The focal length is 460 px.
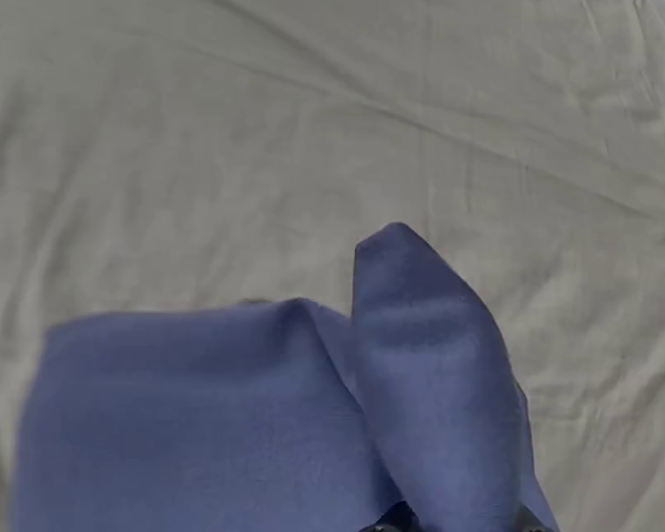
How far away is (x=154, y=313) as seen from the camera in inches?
8.23

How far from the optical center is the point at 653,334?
29.7 centimetres

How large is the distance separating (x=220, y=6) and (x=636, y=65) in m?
0.54

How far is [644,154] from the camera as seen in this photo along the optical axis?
40.8cm

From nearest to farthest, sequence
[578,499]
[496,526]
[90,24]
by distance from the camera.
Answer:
[496,526] < [578,499] < [90,24]

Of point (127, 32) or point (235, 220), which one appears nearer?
point (235, 220)

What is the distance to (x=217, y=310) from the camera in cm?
21.6

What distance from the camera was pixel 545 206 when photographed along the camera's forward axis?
1.043 ft

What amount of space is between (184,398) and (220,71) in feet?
0.67

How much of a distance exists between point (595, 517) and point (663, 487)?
0.246 feet

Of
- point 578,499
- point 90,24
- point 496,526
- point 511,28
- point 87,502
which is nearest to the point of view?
point 496,526

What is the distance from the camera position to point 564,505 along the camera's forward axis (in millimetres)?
219

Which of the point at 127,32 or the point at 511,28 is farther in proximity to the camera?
the point at 511,28

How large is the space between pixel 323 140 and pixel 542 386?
0.20 metres

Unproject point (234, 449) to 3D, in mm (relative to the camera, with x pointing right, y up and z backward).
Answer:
(-41, -70, -174)

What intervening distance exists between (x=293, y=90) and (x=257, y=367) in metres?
0.18

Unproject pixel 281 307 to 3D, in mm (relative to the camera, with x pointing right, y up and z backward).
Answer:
(-24, -19, -221)

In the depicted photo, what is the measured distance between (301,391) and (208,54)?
226mm

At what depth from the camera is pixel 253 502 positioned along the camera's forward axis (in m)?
0.17

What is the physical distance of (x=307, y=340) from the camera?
208 millimetres

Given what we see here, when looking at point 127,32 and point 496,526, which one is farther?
point 127,32

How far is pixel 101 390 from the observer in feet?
0.57

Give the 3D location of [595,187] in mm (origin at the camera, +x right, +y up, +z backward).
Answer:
(220, 72, -351)
